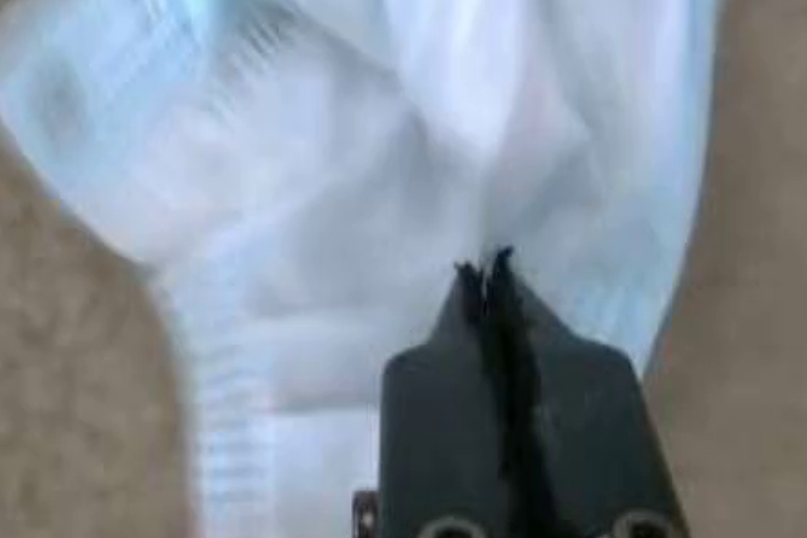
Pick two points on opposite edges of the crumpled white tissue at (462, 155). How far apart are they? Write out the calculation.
Actual size ≈ 10.6 cm
Opposite edges: (20, 155), (704, 155)
Size in the image = 704 - 20 = 684 px
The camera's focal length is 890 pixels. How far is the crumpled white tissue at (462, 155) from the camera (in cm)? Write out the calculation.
Depth = focal length · actual size / size in the image = 890 · 10.6 / 684 = 13.8 cm
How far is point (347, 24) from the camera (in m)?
0.14
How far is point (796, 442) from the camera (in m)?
0.14
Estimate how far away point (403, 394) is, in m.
0.11
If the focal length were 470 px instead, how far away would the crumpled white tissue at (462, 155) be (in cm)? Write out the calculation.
Depth = focal length · actual size / size in the image = 470 · 10.6 / 684 = 7.3 cm
